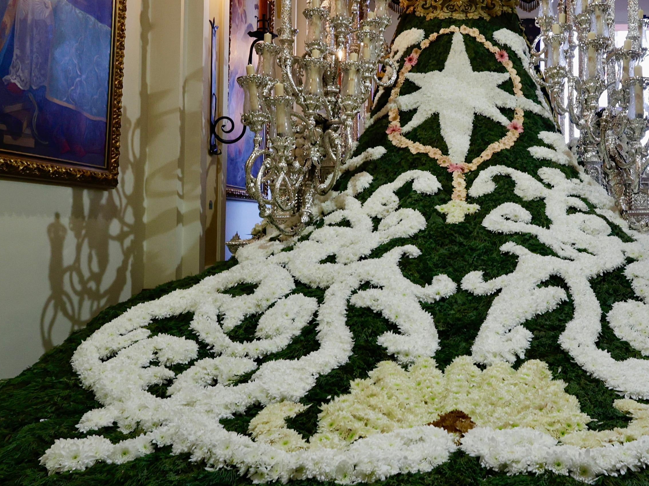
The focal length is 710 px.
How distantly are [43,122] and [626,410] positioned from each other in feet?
7.15

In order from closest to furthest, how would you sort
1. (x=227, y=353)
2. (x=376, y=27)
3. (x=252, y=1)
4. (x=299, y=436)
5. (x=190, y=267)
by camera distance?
(x=299, y=436) → (x=227, y=353) → (x=376, y=27) → (x=190, y=267) → (x=252, y=1)

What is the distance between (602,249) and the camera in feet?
7.60

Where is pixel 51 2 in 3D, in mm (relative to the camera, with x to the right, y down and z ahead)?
(-982, -893, 2735)

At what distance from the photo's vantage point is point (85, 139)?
3.05 m

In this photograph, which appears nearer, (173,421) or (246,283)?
(173,421)

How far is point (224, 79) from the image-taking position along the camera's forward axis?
14.0 feet

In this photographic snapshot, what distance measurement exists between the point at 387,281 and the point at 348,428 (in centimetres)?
64

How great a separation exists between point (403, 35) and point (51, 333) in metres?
2.06

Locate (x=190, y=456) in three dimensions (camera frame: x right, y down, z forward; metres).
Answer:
(-0.27, 0.44, 1.60)

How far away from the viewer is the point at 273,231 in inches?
119

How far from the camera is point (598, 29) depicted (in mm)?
3105

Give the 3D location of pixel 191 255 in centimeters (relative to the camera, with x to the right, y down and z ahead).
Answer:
(-65, 5, 383)

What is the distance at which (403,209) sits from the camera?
8.59 ft

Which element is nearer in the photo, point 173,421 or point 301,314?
point 173,421

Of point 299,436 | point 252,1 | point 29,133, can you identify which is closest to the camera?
point 299,436

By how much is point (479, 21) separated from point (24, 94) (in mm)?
2076

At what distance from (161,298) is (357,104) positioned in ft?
3.83

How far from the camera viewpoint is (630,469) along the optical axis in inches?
53.6

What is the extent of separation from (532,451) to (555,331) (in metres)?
0.71

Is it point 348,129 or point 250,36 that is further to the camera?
point 250,36

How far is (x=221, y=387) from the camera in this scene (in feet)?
6.35

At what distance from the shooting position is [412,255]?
2376 millimetres
